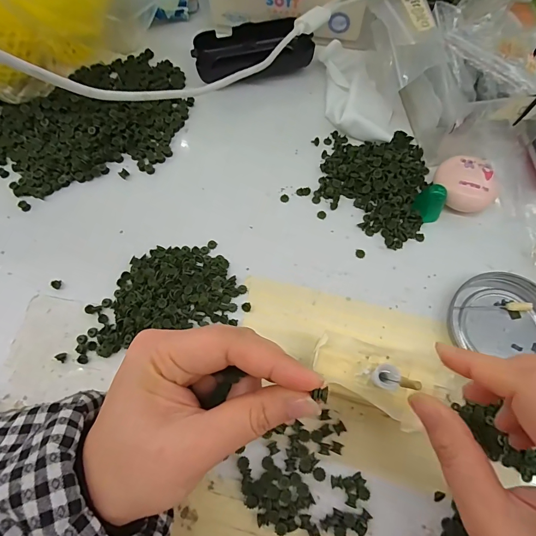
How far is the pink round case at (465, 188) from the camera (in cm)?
28.8
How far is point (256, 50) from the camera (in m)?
0.332
